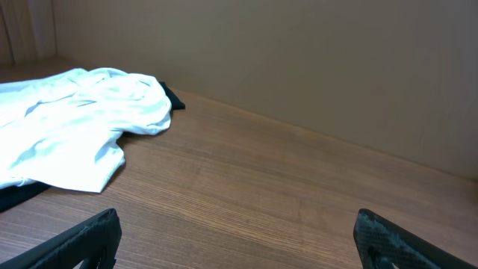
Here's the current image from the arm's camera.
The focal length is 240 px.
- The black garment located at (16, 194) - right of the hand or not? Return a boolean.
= false
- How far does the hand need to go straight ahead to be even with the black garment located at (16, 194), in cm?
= 13.3
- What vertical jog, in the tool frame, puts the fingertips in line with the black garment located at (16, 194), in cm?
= 9.9 down
